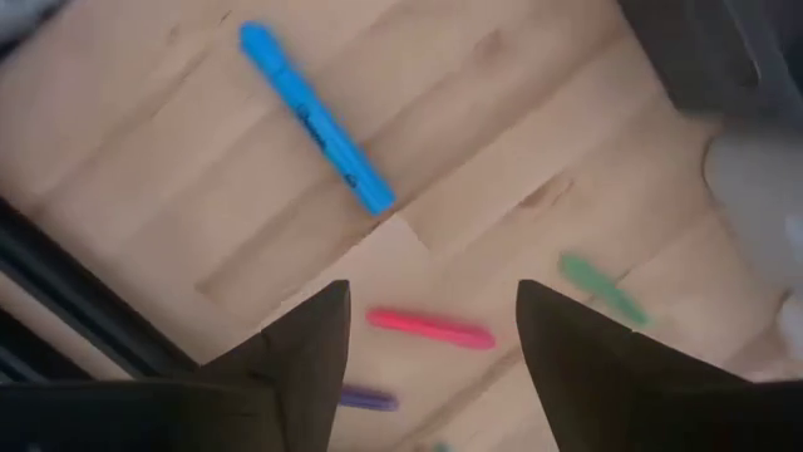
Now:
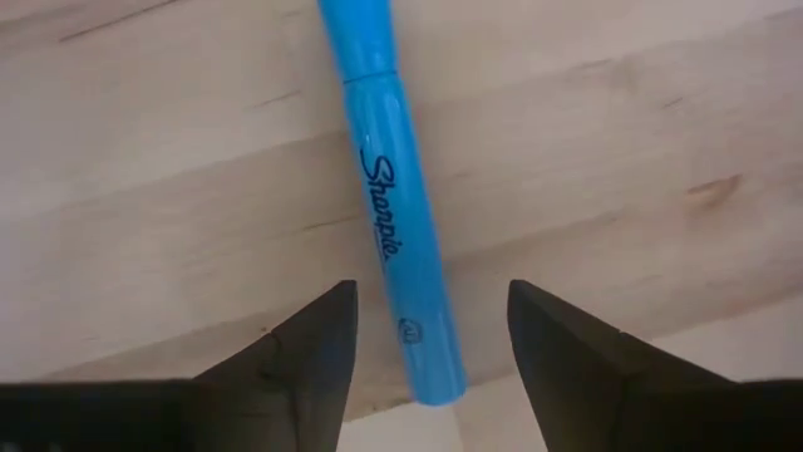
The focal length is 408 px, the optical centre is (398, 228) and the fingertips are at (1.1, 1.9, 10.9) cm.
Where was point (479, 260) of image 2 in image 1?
[379, 137]
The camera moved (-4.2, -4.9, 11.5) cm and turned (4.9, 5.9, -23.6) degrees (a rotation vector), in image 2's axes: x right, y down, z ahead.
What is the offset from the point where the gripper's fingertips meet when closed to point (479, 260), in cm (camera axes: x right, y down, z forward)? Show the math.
Same point in image 1: (379, 137)
Lens distortion: small
Without the rotation = (379, 137) rotated by (-4.9, -5.9, 23.6) degrees = (369, 163)
Parallax in x = 369 − 479 = -110 px
Pixels from centre = 369 − 398 = -29 px
Depth = (focal length × move right − pixels from centre × move ahead) ÷ parallax = (408 × (-4.2) − (-29) × 11.5) ÷ (-110) = (-1713.6 − (-333.5)) ÷ (-110) = -1380.1 ÷ (-110) = 12.5 cm
Right of the camera = (x − centre x) × depth ÷ focal length = (479 − 398) × 12.5 ÷ 408 = 2.5 cm
Down from the camera = (y − centre y) × depth ÷ focal length = (260 − 228) × 12.5 ÷ 408 = 1.0 cm
Offset = (right, down, depth) − fingertips = (2.5, 1.0, 12.5) − (1.1, 1.9, 10.9) = (1.4, -0.9, 1.6) cm
Would the fingertips close on that exact spot? no
